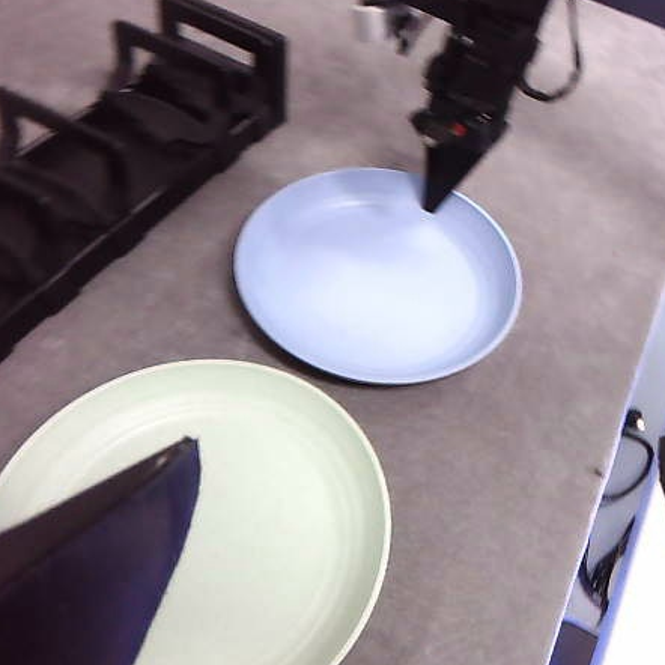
Ignoring sideways offset, the plate @ (381, 291) is ahead of the fingertips along the approach axis by 13.9 inches.
With respect to the fingers, the plate @ (381, 291) is located on the left.
